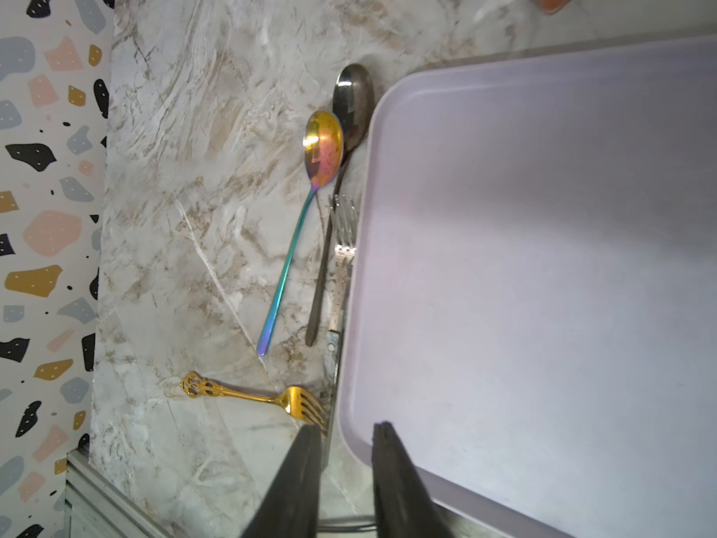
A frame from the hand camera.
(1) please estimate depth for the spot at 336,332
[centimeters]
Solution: 24.6 centimeters or so.
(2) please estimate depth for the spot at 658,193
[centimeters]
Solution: 16.7 centimeters or so.
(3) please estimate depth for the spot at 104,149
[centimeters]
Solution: 42.7 centimeters or so.
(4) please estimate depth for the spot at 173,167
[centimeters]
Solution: 33.1 centimeters or so.
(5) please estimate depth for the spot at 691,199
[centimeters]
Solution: 16.2 centimeters or so.
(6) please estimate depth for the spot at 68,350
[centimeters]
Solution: 42.3 centimeters or so.
